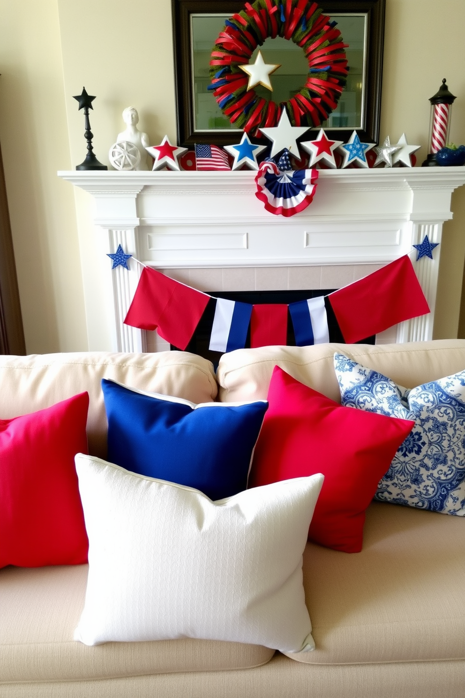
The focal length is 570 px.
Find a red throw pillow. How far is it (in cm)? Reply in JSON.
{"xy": [328, 453], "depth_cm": 145.1}
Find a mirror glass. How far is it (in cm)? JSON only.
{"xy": [282, 75], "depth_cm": 260.2}
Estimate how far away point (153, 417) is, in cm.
144.3
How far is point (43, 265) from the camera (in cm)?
295.7
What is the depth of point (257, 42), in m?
2.522
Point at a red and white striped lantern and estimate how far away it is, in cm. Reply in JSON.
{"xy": [439, 121], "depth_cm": 259.2}
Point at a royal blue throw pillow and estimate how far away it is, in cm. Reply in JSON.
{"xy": [183, 438], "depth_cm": 140.8}
